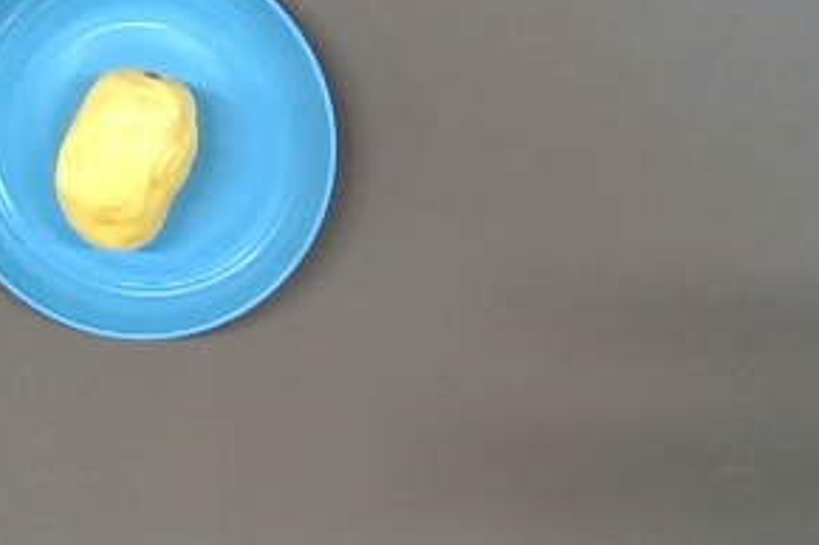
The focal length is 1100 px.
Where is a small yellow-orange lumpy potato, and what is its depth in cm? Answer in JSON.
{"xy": [131, 142], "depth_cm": 51.1}
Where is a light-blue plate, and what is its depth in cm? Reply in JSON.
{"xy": [105, 4], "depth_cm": 54.0}
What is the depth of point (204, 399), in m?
0.596
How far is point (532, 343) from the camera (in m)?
0.586
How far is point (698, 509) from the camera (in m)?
0.609
